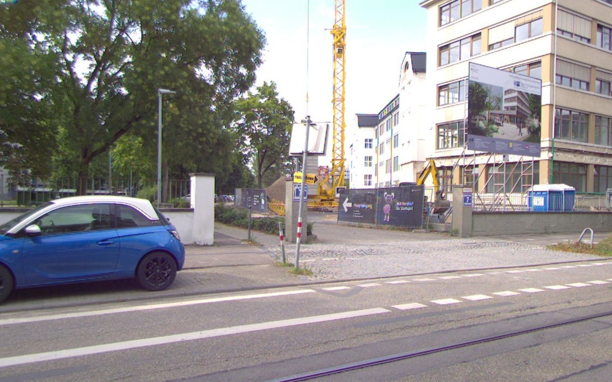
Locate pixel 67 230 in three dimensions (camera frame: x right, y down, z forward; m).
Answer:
(-3.55, 0.57, 6.64)

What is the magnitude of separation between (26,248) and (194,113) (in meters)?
12.2

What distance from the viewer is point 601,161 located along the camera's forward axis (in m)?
40.4

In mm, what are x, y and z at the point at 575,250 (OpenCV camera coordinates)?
(8416, 1803, 14224)

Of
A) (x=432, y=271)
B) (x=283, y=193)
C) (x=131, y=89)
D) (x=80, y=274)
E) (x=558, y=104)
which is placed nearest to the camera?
(x=80, y=274)

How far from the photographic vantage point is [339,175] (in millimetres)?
42547

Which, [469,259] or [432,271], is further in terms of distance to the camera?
[469,259]

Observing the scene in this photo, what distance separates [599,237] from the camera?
17.3m

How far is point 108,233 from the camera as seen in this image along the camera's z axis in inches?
271

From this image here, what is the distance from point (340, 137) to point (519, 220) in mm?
24974

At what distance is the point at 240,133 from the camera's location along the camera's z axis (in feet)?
140

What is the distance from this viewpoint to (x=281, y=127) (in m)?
46.0

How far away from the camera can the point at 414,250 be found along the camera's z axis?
43.2 feet

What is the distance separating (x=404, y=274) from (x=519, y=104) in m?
14.7

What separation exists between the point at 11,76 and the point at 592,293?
16.9m

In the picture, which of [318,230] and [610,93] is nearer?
[318,230]

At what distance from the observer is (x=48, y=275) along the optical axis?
640 centimetres

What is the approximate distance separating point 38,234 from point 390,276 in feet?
19.9

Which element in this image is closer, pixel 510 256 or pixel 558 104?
pixel 510 256

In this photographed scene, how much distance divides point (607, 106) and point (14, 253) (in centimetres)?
4662

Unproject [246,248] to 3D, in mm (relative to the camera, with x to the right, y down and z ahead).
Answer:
(-1522, 1441, 11580)

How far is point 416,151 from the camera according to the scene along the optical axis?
5862 centimetres

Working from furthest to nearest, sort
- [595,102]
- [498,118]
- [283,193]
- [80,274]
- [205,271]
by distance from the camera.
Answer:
[595,102]
[498,118]
[283,193]
[205,271]
[80,274]
